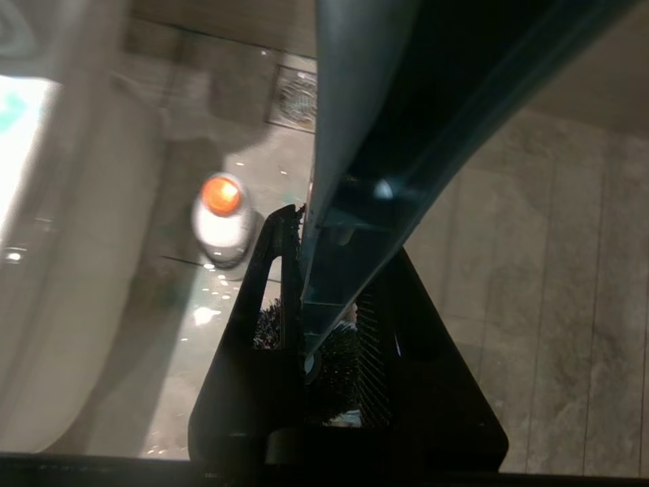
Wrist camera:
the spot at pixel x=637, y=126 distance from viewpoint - 29.8 inches
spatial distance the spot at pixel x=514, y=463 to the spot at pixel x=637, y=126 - 22.2 inches
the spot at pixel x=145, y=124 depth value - 22.0 inches
